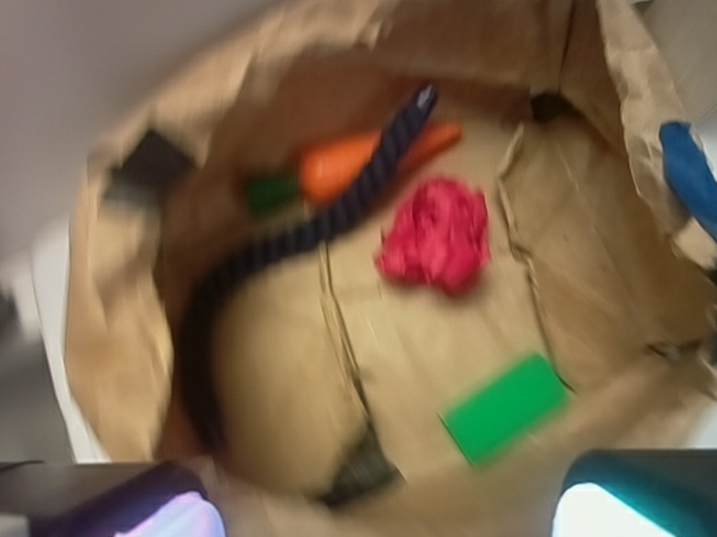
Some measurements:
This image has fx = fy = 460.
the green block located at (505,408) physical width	0.030 meters
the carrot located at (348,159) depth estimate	0.246 meters
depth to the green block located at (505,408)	0.230 meters
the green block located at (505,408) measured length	0.062 meters
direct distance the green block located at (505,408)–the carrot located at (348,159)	0.156 meters
